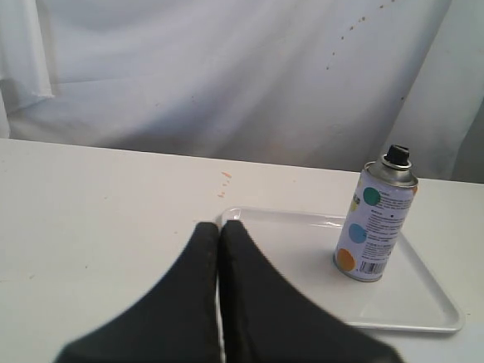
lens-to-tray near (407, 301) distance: 19.1 in
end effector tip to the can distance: 15.3 in
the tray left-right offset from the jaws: 8.7 in to the right
